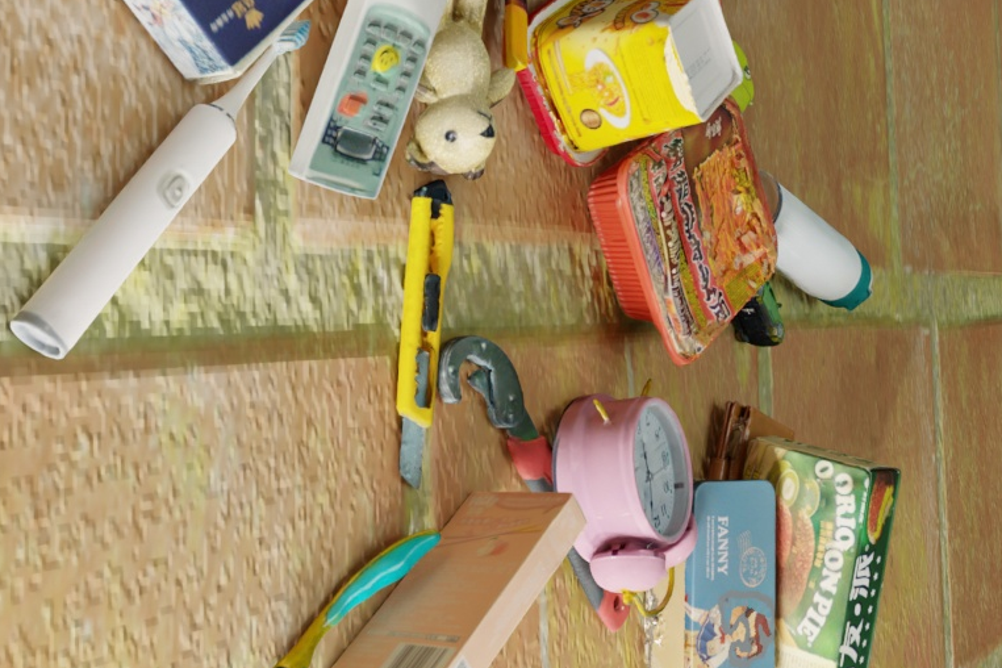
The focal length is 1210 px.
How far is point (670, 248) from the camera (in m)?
0.89
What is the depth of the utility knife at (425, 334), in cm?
72.8
